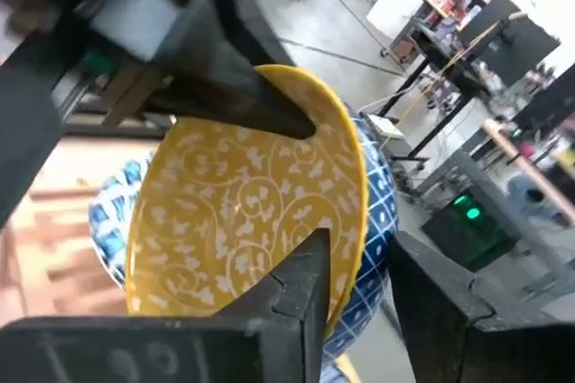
Q: Does dragging the light blue patterned deep bowl located at (113, 203) rightward take it away from the middle of the image?
A: no
Q: Turned upside down by a half turn, would the image show the light blue patterned deep bowl located at (113, 203) in its left half?
A: no
